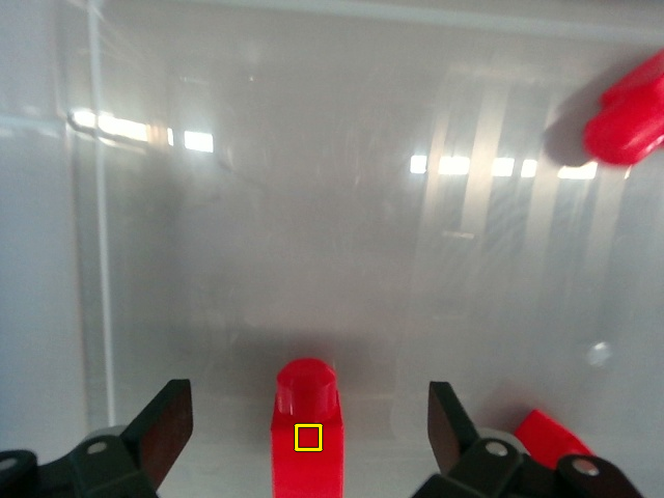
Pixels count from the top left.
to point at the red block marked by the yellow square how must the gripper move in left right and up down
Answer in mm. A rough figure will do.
left by 1 mm, then down by 15 mm
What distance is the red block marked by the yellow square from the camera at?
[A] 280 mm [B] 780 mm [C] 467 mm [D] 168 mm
[D]
